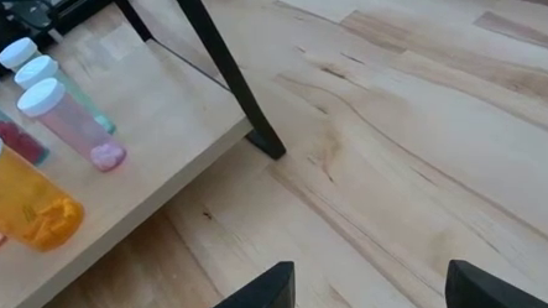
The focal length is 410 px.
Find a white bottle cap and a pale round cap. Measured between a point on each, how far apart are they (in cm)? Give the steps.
White bottle cap: at (40, 98), depth ≈ 23.5 cm
Pale round cap: at (40, 69), depth ≈ 25.8 cm
Gap in the image plane ≈ 3.0 cm
Depth gap = 25.8 − 23.5 = 2.3 cm
Distance = √(gap in the image plane² + depth gap²) = √(3.0² + 2.3²) = 3.8 cm
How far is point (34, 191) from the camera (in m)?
0.227
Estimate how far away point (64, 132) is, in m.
0.255
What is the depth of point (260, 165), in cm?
29.8
